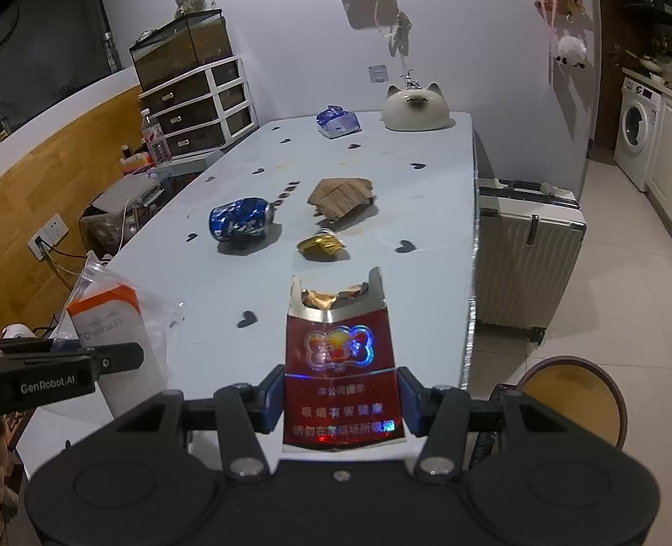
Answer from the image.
the spot at pixel (177,340) distance from lens (centimeters) = 38
the spot at pixel (75,186) or the spot at pixel (308,356) in front = spot at pixel (308,356)
the spot at pixel (165,207) distance from lens (centimeters) = 72
the spot at pixel (182,310) depth estimate (centimeters) = 42
depth at the spot at pixel (183,49) (centimeters) = 75
